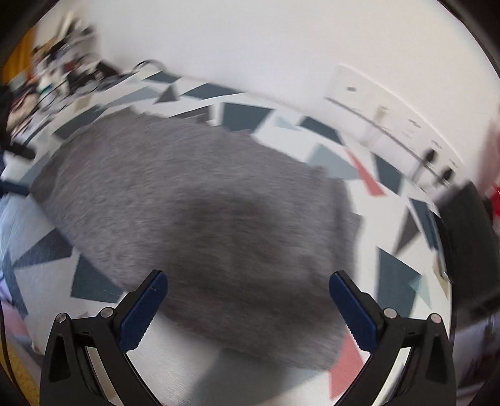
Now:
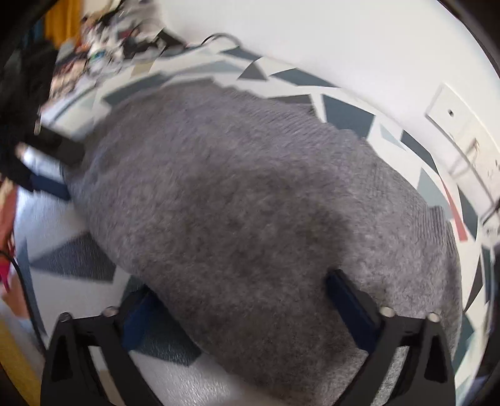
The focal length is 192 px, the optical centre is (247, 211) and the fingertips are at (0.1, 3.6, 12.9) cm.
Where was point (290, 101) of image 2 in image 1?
[190, 115]
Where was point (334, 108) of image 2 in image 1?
[234, 112]
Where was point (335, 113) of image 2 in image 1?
[230, 116]
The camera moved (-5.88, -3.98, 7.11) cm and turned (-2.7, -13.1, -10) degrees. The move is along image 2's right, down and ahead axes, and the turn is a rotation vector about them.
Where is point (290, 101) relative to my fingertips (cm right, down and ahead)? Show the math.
In image 1: (190, 115)
Lens distortion: too large to triangulate
Estimated depth ≈ 24.1 cm
Right of the camera ≈ 6.2 cm
Down from the camera ≈ -16.0 cm
From the fingertips = (right, down, depth) - fingertips = (6.2, -16.0, 24.1) - (0.1, 3.6, 12.9) = (6.1, -19.6, 11.2) cm
Between the fingers? no
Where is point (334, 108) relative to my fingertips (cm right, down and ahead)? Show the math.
In image 1: (234, 112)
Lens distortion: too large to triangulate
Estimated depth ≈ 24.9 cm
Right of the camera ≈ 13.8 cm
Down from the camera ≈ -16.3 cm
From the fingertips = (right, down, depth) - fingertips = (13.8, -16.3, 24.9) - (0.1, 3.6, 12.9) = (13.7, -19.9, 12.0) cm
Between the fingers? no
